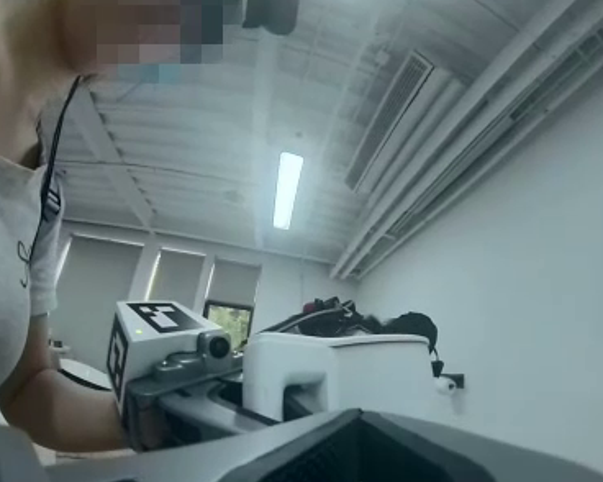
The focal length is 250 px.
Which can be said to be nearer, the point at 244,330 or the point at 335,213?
the point at 335,213

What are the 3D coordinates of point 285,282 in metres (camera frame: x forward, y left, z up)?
(3.872, 0.250, -0.634)

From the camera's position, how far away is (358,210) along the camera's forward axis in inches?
112.45

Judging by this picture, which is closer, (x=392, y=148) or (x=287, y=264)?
(x=392, y=148)

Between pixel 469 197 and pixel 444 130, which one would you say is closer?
pixel 444 130

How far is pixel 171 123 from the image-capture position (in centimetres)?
228.7

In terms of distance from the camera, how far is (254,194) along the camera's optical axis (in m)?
2.93

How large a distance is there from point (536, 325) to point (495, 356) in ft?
1.11

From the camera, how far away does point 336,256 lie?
147.01 inches

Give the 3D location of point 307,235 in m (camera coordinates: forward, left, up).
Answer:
(3.471, -0.076, 0.080)

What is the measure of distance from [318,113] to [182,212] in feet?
7.75

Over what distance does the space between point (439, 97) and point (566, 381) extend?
5.885ft

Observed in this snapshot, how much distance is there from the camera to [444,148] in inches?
63.40

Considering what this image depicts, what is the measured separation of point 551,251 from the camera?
87.9cm

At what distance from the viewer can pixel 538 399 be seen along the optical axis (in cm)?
67.6

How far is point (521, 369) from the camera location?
83.8 centimetres
